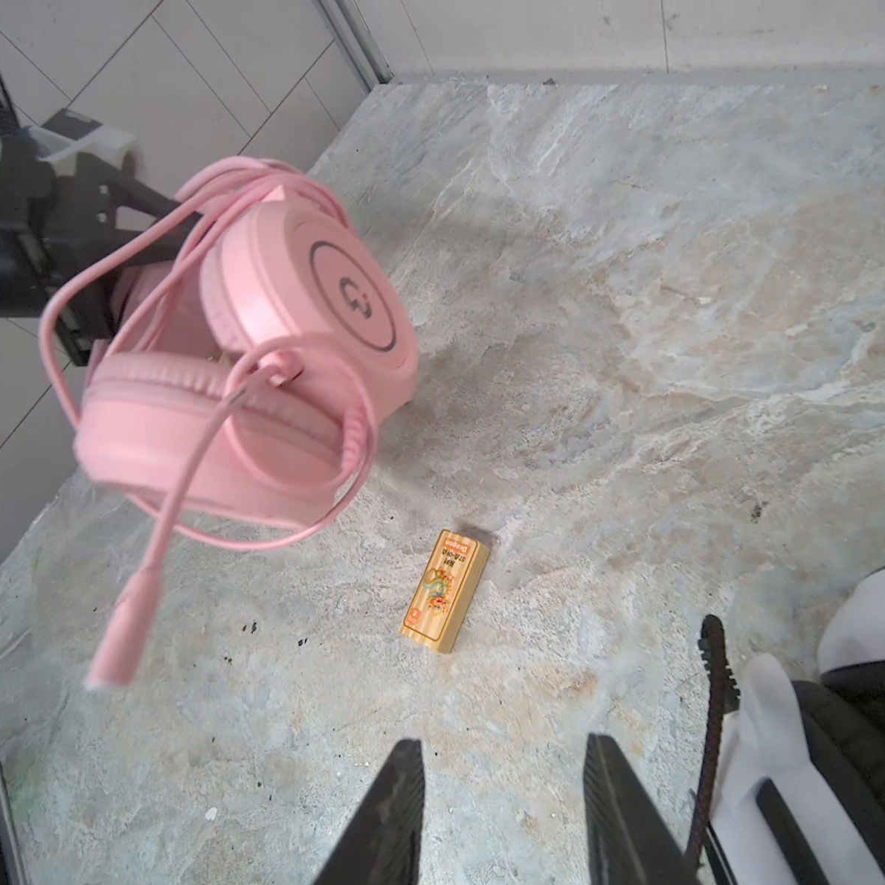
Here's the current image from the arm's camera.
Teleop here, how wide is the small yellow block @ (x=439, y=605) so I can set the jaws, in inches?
About 1.2 in across.
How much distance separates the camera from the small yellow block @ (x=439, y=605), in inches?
The depth is 10.9 in.
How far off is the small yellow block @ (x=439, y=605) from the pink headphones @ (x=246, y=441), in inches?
It comes to 5.3 in.
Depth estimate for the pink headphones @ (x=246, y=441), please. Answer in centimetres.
Its depth is about 18.6 cm.
